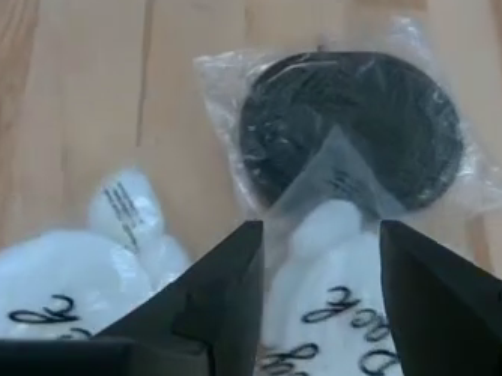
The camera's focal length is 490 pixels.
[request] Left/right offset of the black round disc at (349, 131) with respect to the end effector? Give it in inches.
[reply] right: 0.6 in
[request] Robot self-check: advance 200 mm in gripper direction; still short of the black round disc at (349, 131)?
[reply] no
